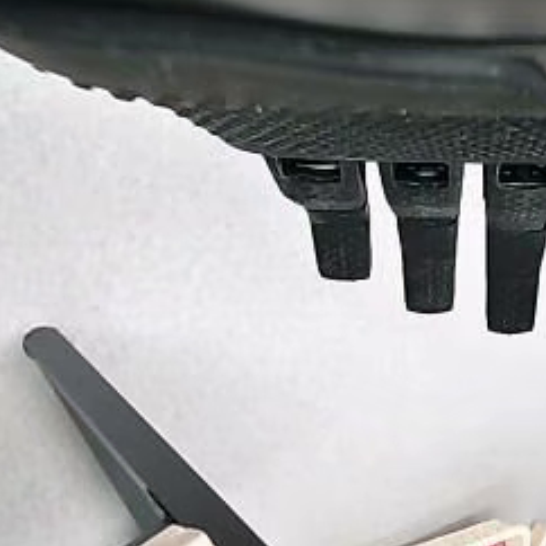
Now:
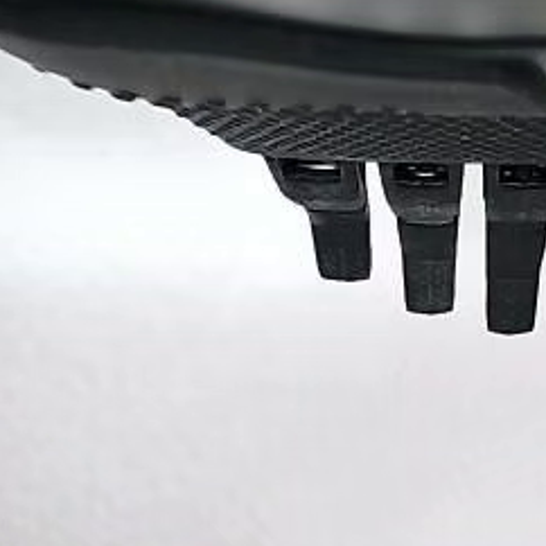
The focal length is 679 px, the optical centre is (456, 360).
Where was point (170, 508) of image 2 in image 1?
[7, 211]
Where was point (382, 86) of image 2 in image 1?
on the gripper
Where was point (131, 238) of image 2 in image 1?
out of view
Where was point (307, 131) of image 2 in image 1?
on the gripper
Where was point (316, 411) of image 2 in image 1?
[194, 156]
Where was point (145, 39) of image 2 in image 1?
on the gripper
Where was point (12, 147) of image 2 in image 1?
out of view
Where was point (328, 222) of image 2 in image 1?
on the gripper
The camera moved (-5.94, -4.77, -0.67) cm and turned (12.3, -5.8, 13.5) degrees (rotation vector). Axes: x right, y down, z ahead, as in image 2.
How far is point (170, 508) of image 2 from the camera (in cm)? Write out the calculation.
In image 1: (7, 211)
Lens distortion: small
Without the rotation = (7, 211) rotated by (-12.3, 5.8, -13.5) degrees = (98, 456)
Parallax in x = 98 − 170 = -72 px
Pixels from centre = 98 − 456 = -358 px
Depth = (focal length × move right − pixels from centre × move ahead) / parallax = (679 × (-5.94) − (-358) × (-0.67)) / (-72) = (-4033.26 − 239.86) / (-72) = -4273.12 / (-72) = 59.3 cm
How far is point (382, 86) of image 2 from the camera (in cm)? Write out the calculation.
In image 1: it moves with the camera, so can't triangulate
Depth by eye ≈ 6.0 cm
